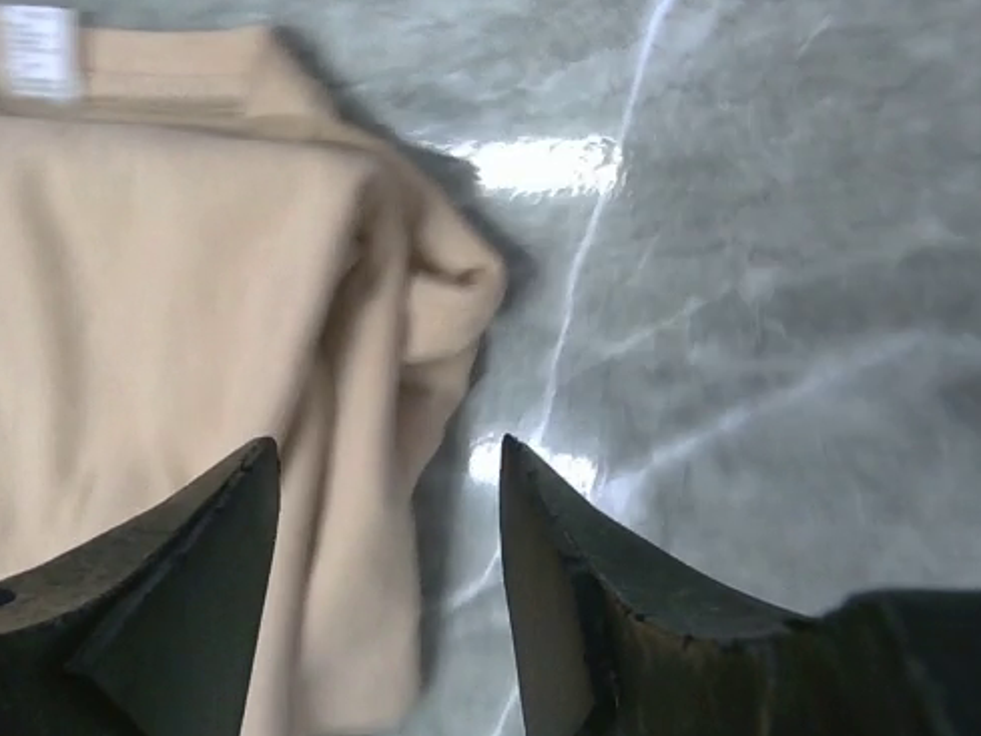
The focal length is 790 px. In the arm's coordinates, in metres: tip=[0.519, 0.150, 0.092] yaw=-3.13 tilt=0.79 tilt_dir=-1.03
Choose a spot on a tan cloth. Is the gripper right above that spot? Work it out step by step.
Tan cloth: at (113, 285)
Where the gripper would land: (524, 373)
Offset right in the picture ≈ -0.127 m
Offset up in the picture ≈ 0.020 m
Picture right, in the arm's axes = (cos(yaw), sin(yaw)) = (cos(-3.13), sin(-3.13)) = (-1.000, -0.012)
Picture up, in the arm's axes = (-sin(yaw), cos(yaw)) = (0.012, -1.000)
Move = offset right × picture right + offset up × picture up = -0.127 × (-1.000, -0.012) + 0.020 × (0.012, -1.000) = (0.127, -0.018) m
Target = tip + move = (0.519, 0.150) + (0.127, -0.018) = (0.646, 0.132) m
Length of the move = √(0.127² + (-0.018)²) = 0.128 m
Lined up (within 0.02 m)? 0.128 ≥ 0.02, so no
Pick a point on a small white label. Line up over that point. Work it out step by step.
Small white label: at (39, 35)
Where the gripper would land: (524, 373)
Offset right in the picture ≈ -0.168 m
Offset up in the picture ≈ 0.100 m
Picture right, in the arm's axes = (cos(yaw), sin(yaw)) = (cos(-3.13), sin(-3.13)) = (-1.000, -0.012)
Picture up, in the arm's axes = (-sin(yaw), cos(yaw)) = (0.012, -1.000)
Move = offset right × picture right + offset up × picture up = -0.168 × (-1.000, -0.012) + 0.100 × (0.012, -1.000) = (0.169, -0.098) m
Target = tip + move = (0.519, 0.150) + (0.169, -0.098) = (0.688, 0.052) m
Length of the move = √(0.169² + (-0.098)²) = 0.195 m
Lined up to begin with (within 0.02 m)? 0.195 ≥ 0.02, so no
